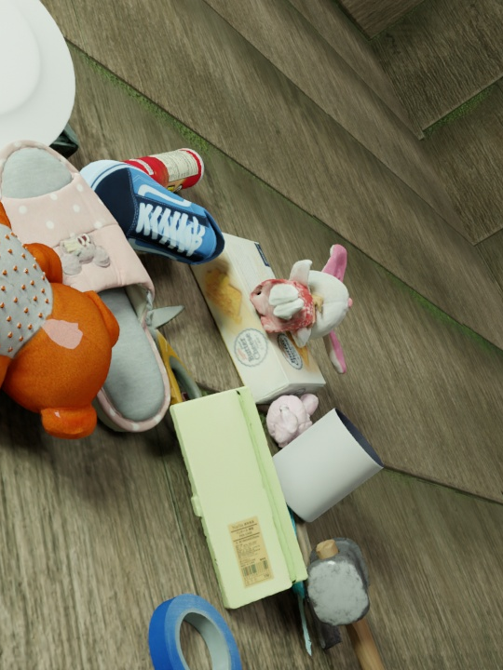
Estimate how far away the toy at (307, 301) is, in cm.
99.4
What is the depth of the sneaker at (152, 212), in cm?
87.8
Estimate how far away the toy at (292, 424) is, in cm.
98.2
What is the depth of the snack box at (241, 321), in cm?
103.4
